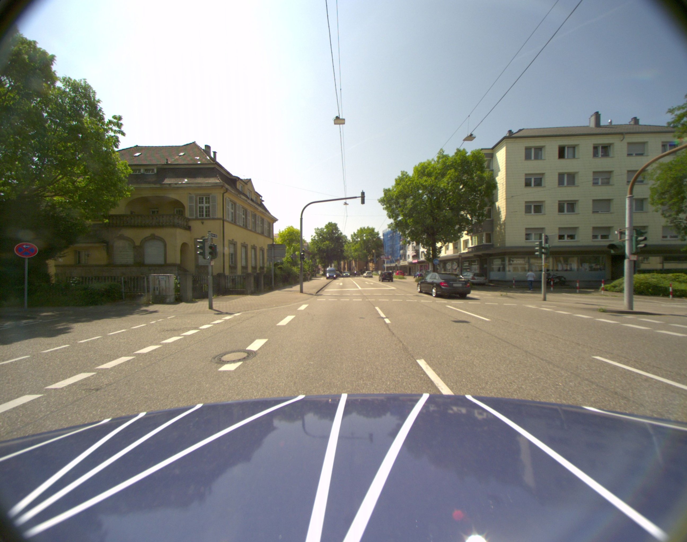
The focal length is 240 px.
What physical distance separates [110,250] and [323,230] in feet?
176

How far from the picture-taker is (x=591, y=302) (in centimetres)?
1565

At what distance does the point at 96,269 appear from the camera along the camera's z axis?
61.5 feet

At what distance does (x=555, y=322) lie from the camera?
830cm

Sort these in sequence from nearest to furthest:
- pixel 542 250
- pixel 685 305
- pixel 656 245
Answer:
pixel 542 250, pixel 685 305, pixel 656 245

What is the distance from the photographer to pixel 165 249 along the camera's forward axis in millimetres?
18614

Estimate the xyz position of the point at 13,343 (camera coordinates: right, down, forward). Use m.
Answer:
(-8.88, 1.86, 6.46)

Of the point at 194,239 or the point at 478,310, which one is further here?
the point at 194,239

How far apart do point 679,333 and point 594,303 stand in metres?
10.3

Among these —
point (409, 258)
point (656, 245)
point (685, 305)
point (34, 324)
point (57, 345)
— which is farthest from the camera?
point (409, 258)

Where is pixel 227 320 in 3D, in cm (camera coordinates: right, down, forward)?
(-430, 171, 883)

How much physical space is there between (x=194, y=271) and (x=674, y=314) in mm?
29412

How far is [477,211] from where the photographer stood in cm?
2438

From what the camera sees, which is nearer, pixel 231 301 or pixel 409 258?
pixel 231 301

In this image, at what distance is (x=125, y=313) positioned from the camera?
10557 mm

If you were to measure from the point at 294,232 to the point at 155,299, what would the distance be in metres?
42.1

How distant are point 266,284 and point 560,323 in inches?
723

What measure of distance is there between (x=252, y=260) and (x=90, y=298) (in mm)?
15437

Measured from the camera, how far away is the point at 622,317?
30.7 feet

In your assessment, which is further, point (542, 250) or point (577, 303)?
point (577, 303)

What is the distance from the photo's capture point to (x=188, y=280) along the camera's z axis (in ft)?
42.1

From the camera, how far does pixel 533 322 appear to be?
327 inches

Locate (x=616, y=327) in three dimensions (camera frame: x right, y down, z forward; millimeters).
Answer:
(8507, 1690, 7569)
